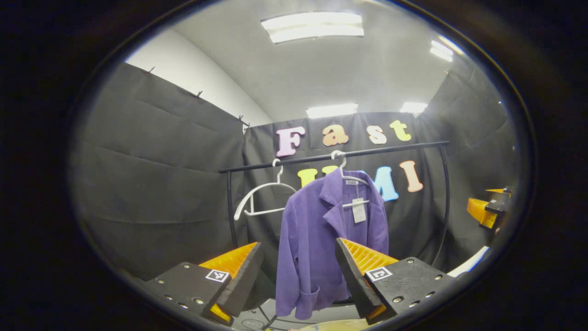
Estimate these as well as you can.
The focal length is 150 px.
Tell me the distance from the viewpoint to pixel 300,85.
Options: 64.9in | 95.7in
95.7in
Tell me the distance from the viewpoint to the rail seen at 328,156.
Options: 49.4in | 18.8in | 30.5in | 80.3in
18.8in
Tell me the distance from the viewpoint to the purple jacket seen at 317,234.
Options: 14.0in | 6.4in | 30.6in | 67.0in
14.0in
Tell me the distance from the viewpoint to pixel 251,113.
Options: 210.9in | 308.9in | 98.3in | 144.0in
98.3in
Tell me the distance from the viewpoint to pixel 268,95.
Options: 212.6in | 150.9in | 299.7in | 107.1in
107.1in
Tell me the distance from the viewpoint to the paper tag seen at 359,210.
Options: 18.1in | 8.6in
18.1in
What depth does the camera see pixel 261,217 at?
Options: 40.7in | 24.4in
40.7in
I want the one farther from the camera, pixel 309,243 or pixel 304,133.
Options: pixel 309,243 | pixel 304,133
pixel 304,133
